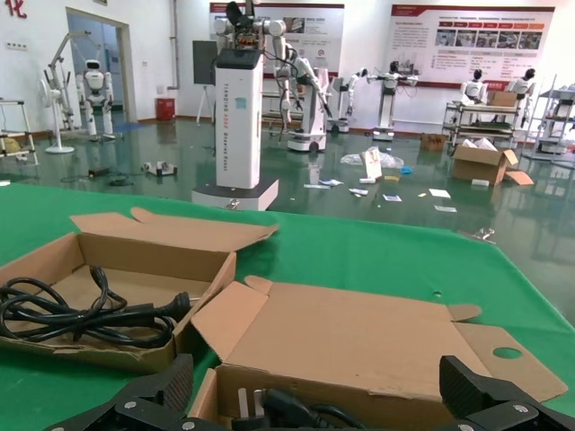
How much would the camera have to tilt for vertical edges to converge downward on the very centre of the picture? 70 degrees
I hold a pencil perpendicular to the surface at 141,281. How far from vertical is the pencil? 2 degrees
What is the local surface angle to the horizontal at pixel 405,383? 13 degrees
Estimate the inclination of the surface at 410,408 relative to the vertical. 12 degrees
